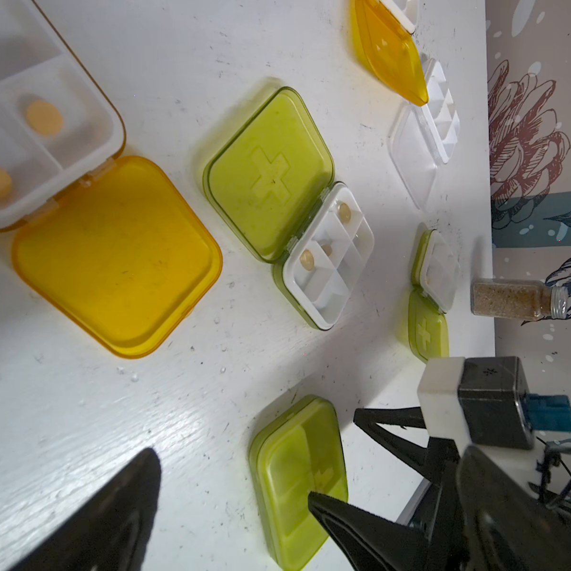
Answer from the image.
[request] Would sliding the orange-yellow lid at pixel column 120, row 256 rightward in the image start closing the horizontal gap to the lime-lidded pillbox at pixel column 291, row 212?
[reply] Yes.
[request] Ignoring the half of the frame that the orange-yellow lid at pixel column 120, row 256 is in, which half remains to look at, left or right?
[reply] Right.
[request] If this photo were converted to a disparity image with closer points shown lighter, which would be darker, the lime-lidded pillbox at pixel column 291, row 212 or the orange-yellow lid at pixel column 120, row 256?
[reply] The lime-lidded pillbox.
